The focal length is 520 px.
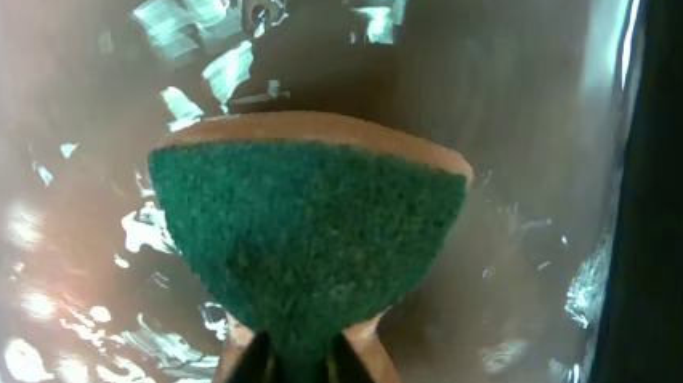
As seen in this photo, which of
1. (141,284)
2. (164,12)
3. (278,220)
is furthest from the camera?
(141,284)

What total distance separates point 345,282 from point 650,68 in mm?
91

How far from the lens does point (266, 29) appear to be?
12.1 cm

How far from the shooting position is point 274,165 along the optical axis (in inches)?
3.09

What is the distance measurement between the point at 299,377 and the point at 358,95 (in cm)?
7.0

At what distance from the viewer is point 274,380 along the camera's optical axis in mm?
83

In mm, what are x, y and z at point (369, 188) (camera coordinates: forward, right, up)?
(80, 4, 1)

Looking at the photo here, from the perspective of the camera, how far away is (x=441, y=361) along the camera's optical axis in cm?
14.9

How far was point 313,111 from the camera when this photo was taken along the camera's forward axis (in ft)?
0.42

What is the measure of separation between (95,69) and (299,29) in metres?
0.05

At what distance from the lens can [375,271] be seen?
81 millimetres

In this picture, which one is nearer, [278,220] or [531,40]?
[278,220]

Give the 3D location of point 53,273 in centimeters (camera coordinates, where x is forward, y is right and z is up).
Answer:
(13.8, -8.0, -2.3)

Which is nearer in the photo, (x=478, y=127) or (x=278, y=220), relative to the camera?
(x=278, y=220)

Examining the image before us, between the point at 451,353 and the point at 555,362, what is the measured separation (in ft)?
0.09

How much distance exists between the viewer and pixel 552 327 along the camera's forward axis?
5.76 inches

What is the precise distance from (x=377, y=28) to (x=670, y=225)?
0.08 m

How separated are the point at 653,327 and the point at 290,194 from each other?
0.317ft

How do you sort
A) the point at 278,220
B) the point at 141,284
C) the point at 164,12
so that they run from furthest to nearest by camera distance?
1. the point at 141,284
2. the point at 164,12
3. the point at 278,220

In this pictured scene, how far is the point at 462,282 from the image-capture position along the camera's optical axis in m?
0.14

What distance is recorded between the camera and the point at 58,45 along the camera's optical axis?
121mm

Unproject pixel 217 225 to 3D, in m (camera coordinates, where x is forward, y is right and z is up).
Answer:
(0.080, -0.019, -0.005)
